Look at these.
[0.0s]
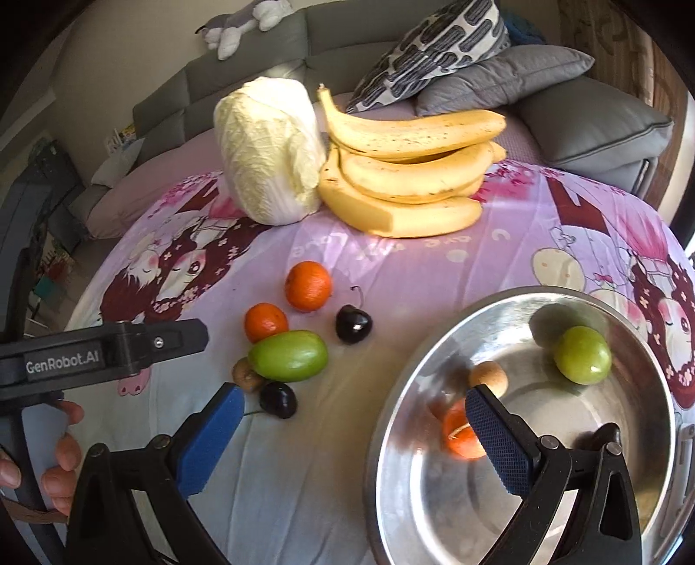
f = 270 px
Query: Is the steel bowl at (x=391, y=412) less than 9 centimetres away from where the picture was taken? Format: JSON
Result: {"value": false}
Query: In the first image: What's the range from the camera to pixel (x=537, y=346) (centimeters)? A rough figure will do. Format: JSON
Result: {"value_cm": 16}
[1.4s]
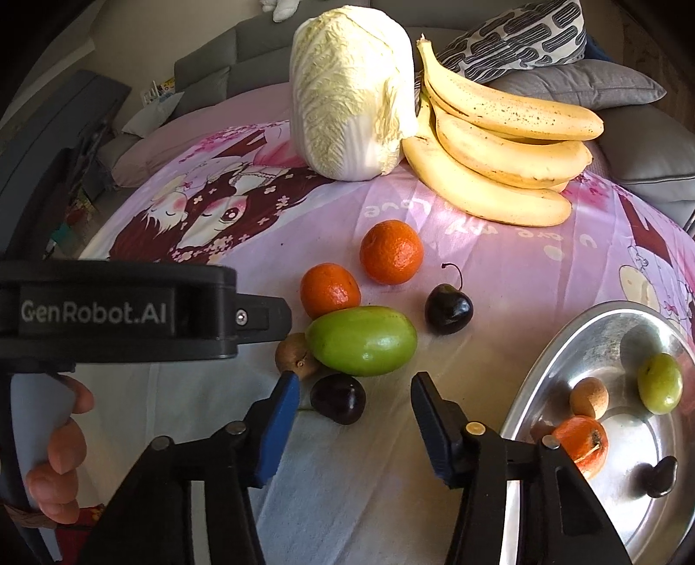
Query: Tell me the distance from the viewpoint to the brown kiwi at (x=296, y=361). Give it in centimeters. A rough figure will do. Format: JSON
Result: {"value_cm": 13}
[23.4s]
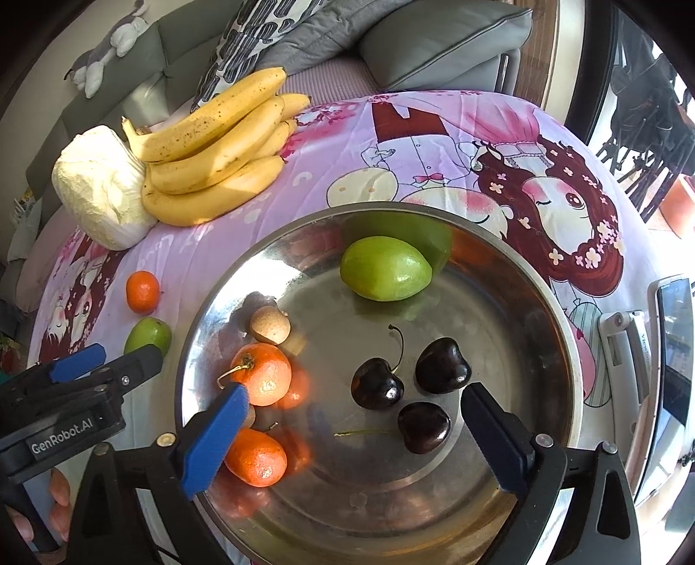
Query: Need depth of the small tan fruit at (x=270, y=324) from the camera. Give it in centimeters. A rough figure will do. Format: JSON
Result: {"value_cm": 15}
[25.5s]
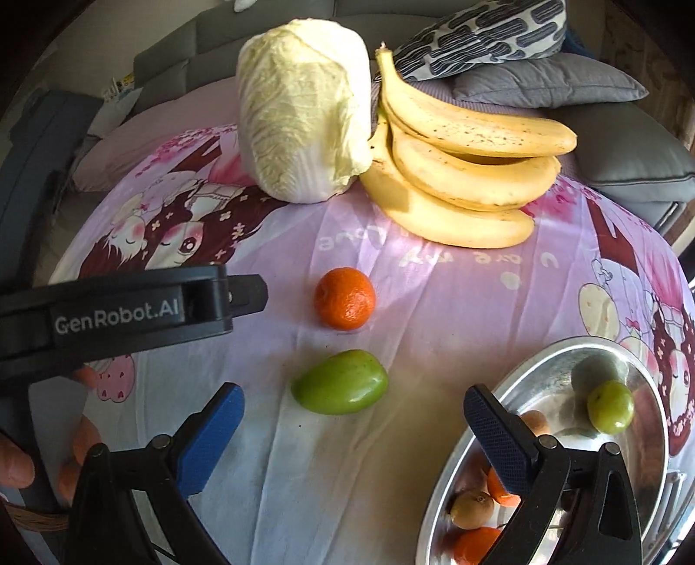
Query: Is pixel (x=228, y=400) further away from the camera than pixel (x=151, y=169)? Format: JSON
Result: {"value": false}
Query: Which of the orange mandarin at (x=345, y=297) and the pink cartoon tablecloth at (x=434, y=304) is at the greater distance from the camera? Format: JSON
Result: {"value": "pink cartoon tablecloth"}
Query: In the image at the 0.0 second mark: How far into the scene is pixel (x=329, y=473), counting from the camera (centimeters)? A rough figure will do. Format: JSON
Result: {"value_cm": 14}
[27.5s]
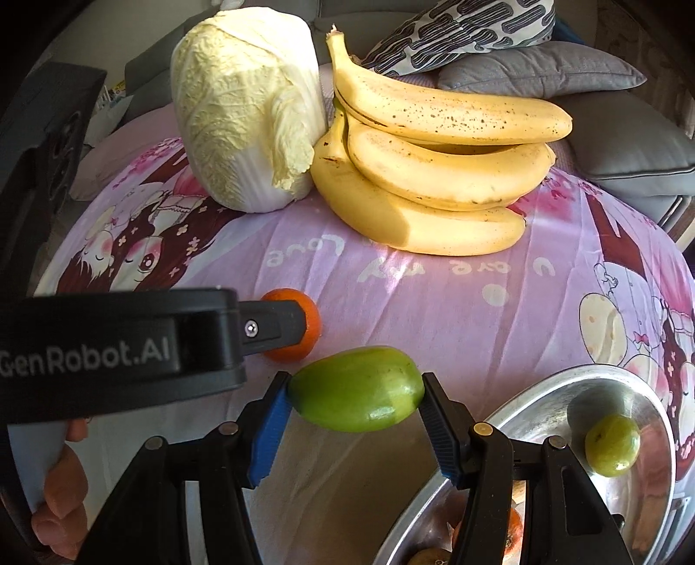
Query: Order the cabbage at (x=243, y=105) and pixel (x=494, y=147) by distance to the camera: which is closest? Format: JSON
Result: {"value": "cabbage at (x=243, y=105)"}
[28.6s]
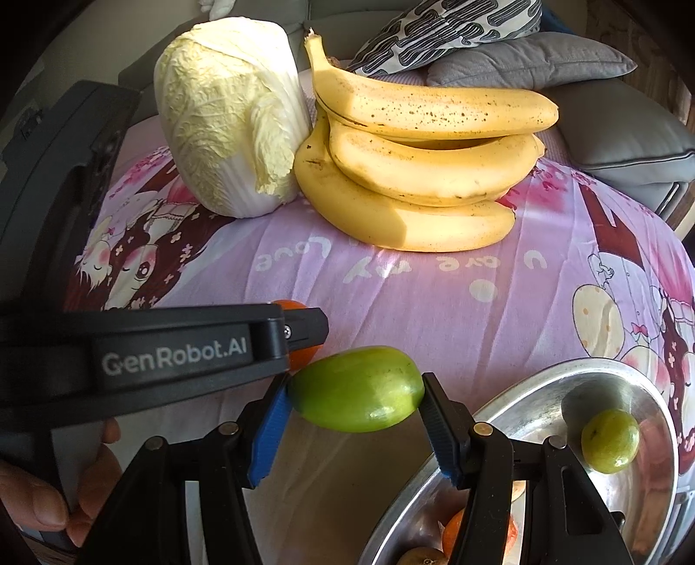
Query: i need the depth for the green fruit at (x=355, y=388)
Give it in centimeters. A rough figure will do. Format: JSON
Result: {"value_cm": 9}
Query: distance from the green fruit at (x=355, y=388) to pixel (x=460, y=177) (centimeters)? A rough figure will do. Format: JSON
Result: {"value_cm": 13}
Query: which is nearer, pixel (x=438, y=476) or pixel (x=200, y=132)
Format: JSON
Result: {"value": "pixel (x=438, y=476)"}
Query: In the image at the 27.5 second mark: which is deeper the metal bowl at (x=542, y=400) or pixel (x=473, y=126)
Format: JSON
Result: {"value": "pixel (x=473, y=126)"}
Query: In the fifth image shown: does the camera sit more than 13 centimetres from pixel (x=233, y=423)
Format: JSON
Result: {"value": false}
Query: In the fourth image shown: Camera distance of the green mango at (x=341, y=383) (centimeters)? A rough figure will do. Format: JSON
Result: {"value_cm": 14}
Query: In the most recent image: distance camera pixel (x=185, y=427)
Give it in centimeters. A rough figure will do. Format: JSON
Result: {"value_cm": 13}
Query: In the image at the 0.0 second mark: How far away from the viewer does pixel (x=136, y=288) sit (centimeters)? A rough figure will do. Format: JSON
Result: {"value_cm": 30}
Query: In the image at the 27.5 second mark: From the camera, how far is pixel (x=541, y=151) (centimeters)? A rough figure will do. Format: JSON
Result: {"value_cm": 14}
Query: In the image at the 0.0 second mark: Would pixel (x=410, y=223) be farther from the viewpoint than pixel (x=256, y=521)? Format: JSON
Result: {"value": true}
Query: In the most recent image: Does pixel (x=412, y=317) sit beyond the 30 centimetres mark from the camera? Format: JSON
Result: {"value": false}
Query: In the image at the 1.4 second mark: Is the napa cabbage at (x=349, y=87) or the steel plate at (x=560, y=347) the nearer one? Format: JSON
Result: {"value": "steel plate"}
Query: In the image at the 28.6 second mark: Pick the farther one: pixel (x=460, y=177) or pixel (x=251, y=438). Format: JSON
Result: {"value": "pixel (x=460, y=177)"}
